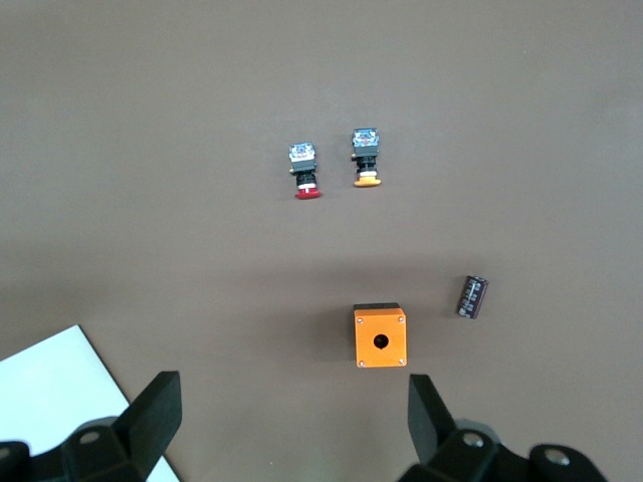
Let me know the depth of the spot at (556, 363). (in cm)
62.1 centimeters
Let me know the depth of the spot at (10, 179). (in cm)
60.9 centimeters
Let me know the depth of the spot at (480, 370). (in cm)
62.6 centimeters
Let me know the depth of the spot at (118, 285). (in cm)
62.7 centimeters
